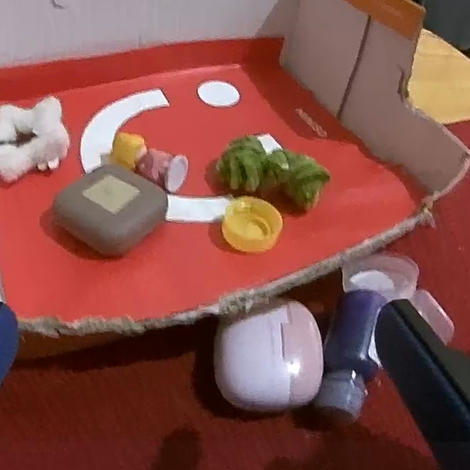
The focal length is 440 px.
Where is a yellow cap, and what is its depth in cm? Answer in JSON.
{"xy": [251, 224], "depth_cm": 22.7}
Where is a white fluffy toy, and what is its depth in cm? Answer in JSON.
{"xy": [0, 150], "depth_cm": 24.0}
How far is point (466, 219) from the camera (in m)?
0.267
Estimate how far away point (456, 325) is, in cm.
20.1
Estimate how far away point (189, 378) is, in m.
0.171
